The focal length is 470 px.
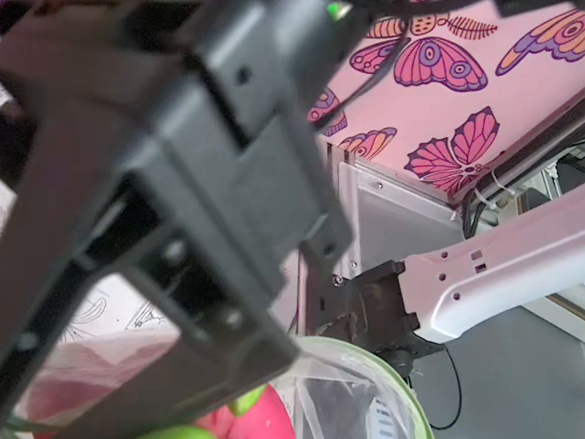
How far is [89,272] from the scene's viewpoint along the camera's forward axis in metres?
0.070

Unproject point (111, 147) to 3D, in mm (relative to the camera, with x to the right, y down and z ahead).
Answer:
(-26, -9, 67)

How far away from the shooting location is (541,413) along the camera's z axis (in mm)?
663

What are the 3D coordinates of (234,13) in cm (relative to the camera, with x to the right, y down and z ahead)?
(-1.0, -3.0, 7.7)

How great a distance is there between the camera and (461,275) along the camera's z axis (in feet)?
1.256

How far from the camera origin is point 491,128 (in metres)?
0.700

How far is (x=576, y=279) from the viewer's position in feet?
1.154

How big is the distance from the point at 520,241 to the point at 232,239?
13.13 inches

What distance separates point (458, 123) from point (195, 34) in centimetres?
66.9

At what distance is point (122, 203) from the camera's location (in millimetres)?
71

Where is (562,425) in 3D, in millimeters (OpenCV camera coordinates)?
(372, 271, 673)

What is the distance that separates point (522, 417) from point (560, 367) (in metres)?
0.139

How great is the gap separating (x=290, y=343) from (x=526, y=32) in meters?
0.602

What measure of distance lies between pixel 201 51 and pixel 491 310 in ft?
1.191

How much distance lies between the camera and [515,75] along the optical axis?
0.635 meters

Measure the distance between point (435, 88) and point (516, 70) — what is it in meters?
0.096

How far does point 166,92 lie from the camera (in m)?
0.070

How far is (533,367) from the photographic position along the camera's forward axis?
0.704m
